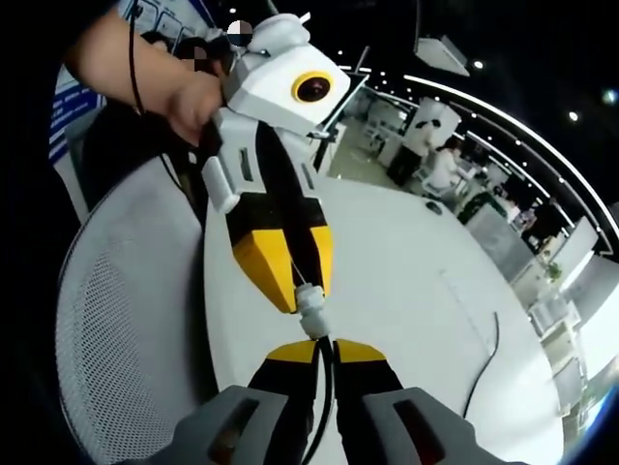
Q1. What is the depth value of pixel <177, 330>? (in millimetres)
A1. 204 millimetres

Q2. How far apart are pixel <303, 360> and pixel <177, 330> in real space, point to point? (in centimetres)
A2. 23.0 centimetres

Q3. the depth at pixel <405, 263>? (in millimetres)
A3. 490 millimetres

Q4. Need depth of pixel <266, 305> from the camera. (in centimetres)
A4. 29.1 centimetres

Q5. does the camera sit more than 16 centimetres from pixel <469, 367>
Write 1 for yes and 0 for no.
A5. 1

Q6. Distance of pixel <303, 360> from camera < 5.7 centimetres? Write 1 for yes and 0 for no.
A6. 0

